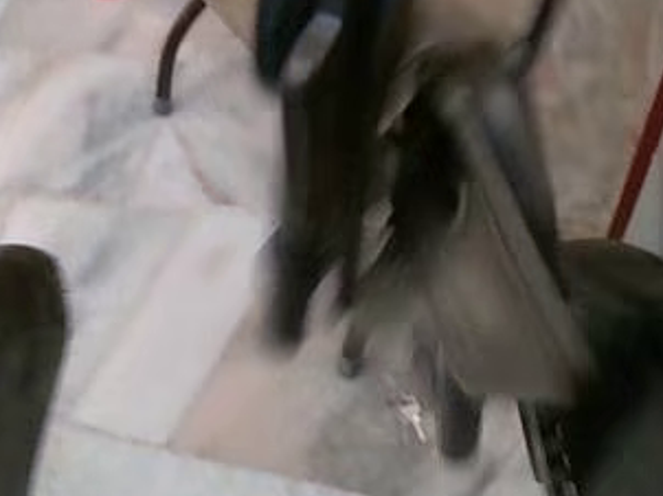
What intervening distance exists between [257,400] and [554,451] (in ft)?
2.781

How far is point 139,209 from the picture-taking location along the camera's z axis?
3.542 ft

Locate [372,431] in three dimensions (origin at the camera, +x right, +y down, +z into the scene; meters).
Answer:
(0.038, 0.180, 0.887)

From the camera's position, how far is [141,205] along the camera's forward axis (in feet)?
3.556

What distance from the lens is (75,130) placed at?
117.1 centimetres

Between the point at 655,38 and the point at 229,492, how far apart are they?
0.613m

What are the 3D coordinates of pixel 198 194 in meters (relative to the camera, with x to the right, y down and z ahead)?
(-0.165, -0.067, 1.084)

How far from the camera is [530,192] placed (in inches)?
2.82

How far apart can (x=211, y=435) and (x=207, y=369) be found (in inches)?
2.94

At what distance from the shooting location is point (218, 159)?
1.115 meters

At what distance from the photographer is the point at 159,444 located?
897 millimetres

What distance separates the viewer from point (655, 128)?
19.70 inches

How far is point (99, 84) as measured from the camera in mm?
1222

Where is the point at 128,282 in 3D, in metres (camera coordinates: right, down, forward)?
(-0.236, 0.039, 1.016)

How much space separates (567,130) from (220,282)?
0.582 metres

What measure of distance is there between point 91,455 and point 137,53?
60.8 centimetres

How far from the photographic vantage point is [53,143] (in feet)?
3.811
